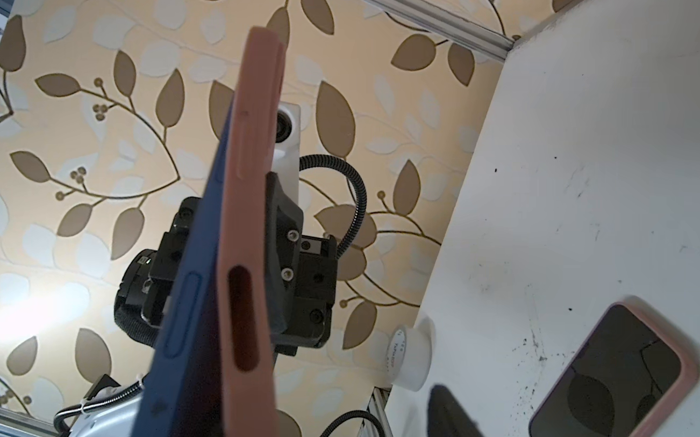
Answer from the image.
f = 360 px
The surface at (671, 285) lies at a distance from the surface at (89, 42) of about 94 centimeters.
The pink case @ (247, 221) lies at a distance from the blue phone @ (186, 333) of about 3 centimeters.
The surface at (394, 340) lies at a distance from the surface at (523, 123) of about 40 centimeters.
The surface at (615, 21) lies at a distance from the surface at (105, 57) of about 85 centimeters.
